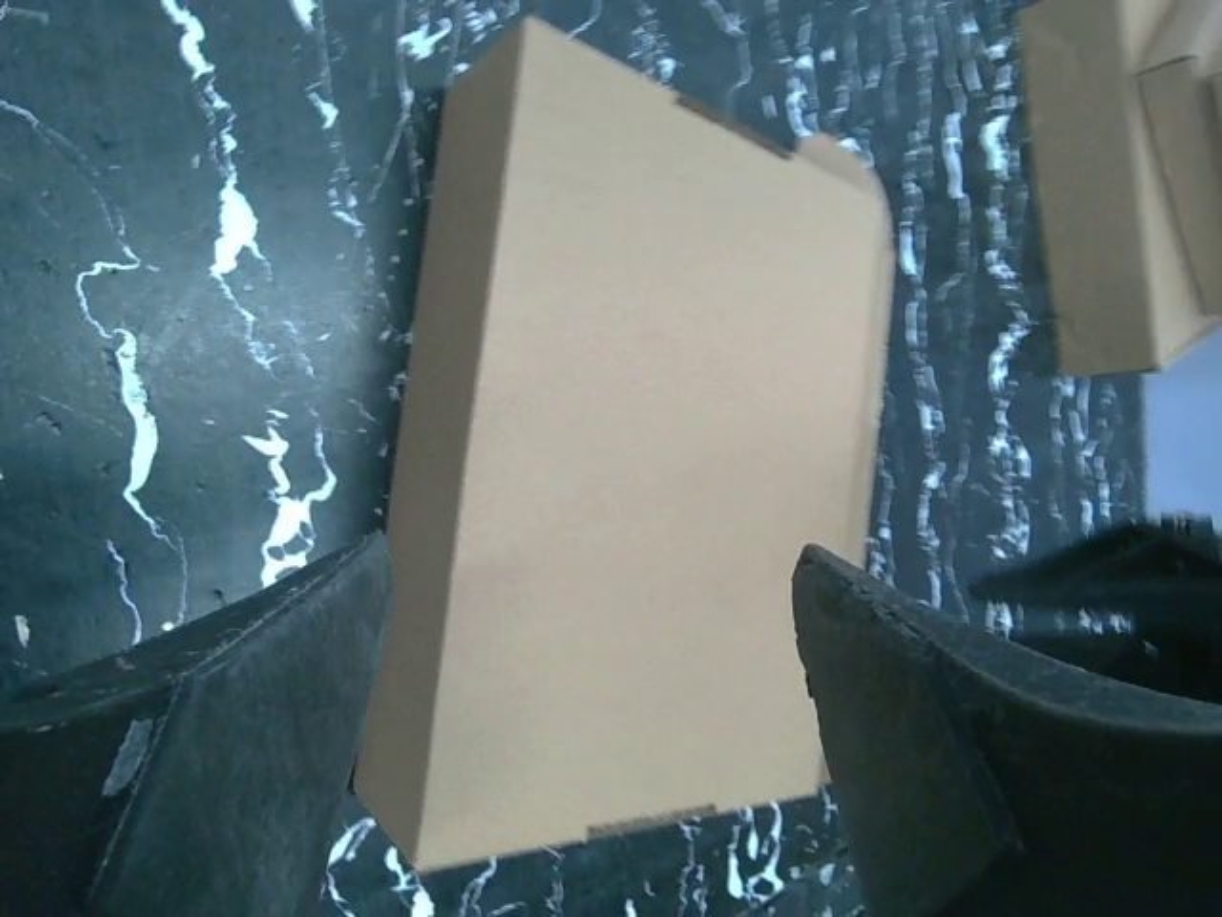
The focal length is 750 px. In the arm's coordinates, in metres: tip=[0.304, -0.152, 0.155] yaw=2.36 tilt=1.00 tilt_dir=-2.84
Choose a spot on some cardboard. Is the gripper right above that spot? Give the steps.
Cardboard: pixel (642, 405)
Spot straight below the gripper: (354, 505)
Error right in the picture ≈ 0.077 m
Error up in the picture ≈ 0.036 m
Picture right, in the arm's axes = (cos(yaw), sin(yaw)) = (cos(2.36), sin(2.36)) = (-0.710, 0.704)
Picture up, in the arm's axes = (-sin(yaw), cos(yaw)) = (-0.704, -0.710)
Move = error right × picture right + error up × picture up = 0.077 × (-0.710, 0.704) + 0.036 × (-0.704, -0.710) = (-0.080, 0.029) m
Goal = tip + move = (0.304, -0.152) + (-0.080, 0.029) = (0.224, -0.123) m
Length of the move = √((-0.080)² + 0.029²) = 0.085 m
Lined up (within 0.02 m)? 0.085 ≥ 0.02, so no
